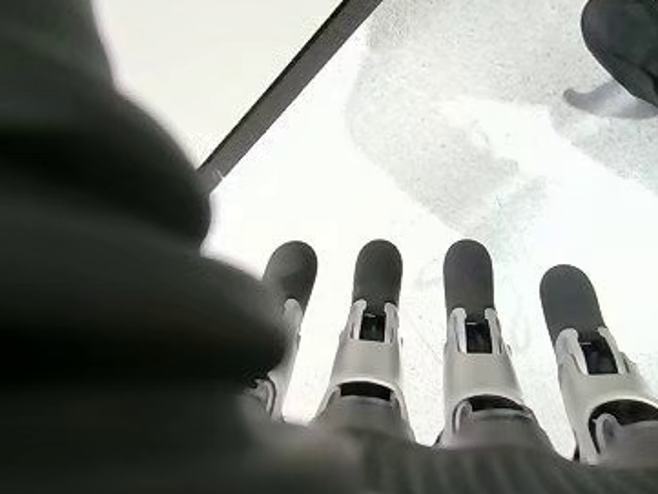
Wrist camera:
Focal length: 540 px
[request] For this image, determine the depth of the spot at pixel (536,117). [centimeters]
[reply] 48.8 centimeters
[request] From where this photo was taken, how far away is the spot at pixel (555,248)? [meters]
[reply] 0.495 meters
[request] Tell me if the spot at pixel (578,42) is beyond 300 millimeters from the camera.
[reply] Yes
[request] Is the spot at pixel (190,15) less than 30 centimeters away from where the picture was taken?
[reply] No
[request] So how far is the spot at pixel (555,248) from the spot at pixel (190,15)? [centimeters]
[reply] 36.7 centimeters
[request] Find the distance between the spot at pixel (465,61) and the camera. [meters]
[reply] 0.508 meters
